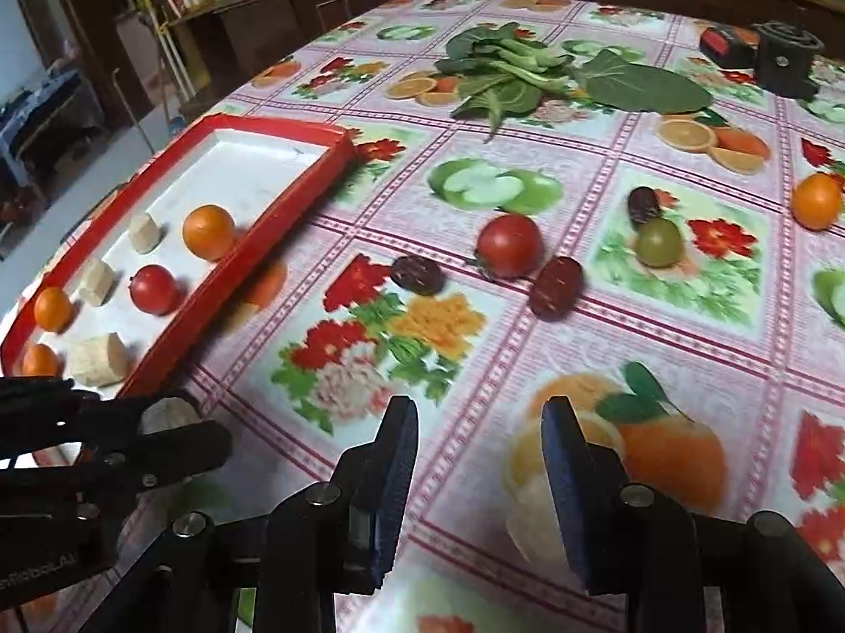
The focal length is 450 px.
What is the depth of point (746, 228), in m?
0.227
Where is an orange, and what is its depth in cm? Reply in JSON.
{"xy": [818, 195], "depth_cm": 20.2}
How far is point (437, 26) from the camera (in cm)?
47.9
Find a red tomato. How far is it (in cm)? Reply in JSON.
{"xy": [152, 288], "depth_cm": 22.5}
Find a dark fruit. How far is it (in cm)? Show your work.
Location: (418, 275)
Endpoints: (393, 263), (442, 285)
Size in the image = √((442 − 393)² + (285 − 263)²) = 54 px
Actual size ≈ 2.7 cm
Distance from the camera = focal length × actual size ÷ size in the image = 450 × 2.7 ÷ 54 = 22.5 cm
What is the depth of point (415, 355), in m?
0.205
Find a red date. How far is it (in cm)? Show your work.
Location: (557, 288)
Endpoints: (539, 317), (574, 259)
Size in the image = √((574 − 539)² + (317 − 259)²) = 68 px
Actual size ≈ 3.1 cm
Distance from the camera = focal length × actual size ÷ size in the image = 450 × 3.1 ÷ 68 = 20.5 cm
